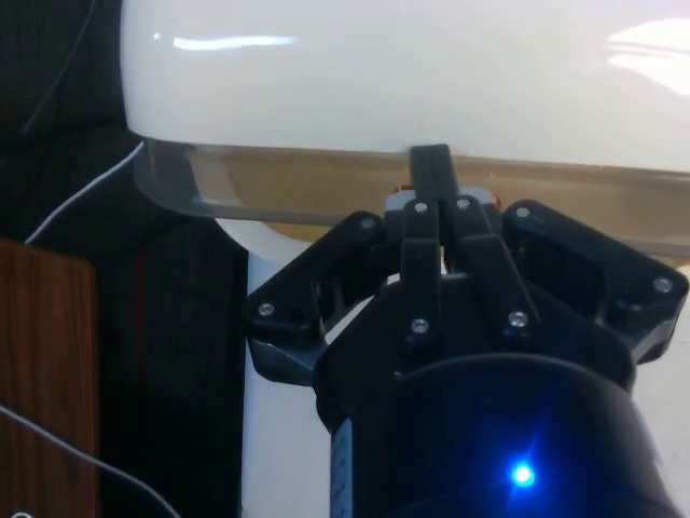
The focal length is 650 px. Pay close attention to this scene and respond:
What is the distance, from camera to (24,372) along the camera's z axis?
767 mm

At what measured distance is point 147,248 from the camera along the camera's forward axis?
155.6cm

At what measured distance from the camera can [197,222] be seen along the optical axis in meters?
1.49

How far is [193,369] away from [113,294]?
0.27 meters

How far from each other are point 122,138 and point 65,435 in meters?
0.81

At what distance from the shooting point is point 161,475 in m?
1.82

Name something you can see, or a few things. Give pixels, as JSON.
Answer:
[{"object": "lid", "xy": [378, 76]}]

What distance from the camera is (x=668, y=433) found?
564 mm

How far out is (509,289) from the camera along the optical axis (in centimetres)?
14.8

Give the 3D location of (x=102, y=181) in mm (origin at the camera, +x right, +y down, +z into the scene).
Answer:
(-426, -155, 1153)

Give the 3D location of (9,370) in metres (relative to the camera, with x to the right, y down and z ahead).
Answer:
(-0.393, 0.116, 0.771)

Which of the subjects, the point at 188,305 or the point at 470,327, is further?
the point at 188,305

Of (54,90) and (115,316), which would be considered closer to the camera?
(54,90)

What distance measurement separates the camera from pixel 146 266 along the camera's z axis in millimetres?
1579

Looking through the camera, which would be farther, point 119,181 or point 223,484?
point 223,484

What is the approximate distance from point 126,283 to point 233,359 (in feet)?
1.05

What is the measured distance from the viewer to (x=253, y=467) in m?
0.70

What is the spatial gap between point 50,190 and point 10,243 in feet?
2.93
